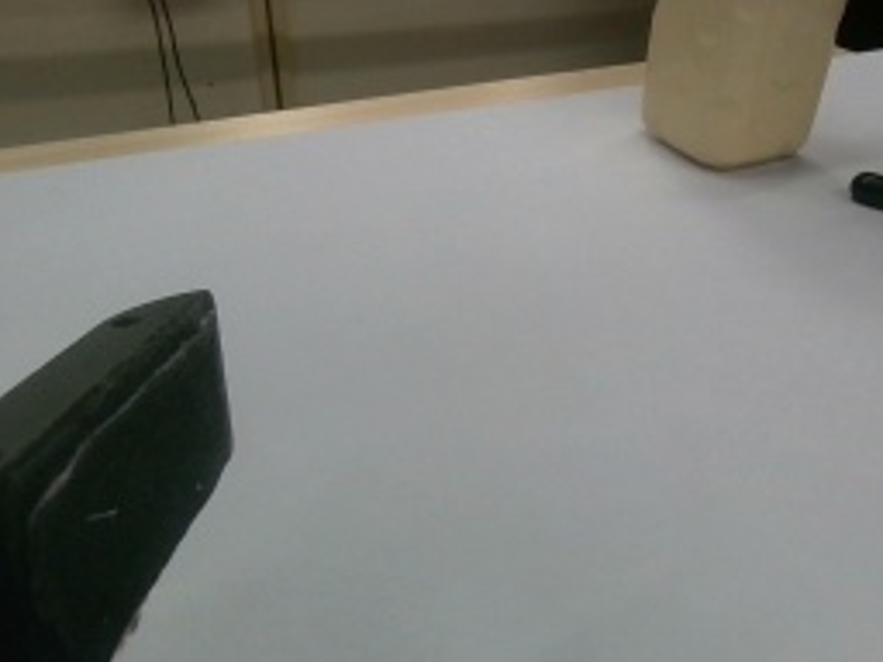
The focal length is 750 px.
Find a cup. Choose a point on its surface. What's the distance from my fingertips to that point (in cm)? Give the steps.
Where the fingertips would meet: at (568, 319), depth: about 11.4 cm
Cup: at (750, 8), depth: about 37.2 cm
Ahead = object depth - fingertip depth = 37.2 - 11.4 = 25.8 cm
Right of the fingertips: about 11.3 cm
Down from the fingertips: about -13.8 cm
Distance = sqrt(ahead^2 + right^2 + down^2) = sqrt(25.8^2 + 11.3^2 + (-13.8)^2) = 31.4 cm
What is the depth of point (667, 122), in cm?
43.6
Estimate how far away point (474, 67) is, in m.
1.73
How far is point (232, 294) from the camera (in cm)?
30.3
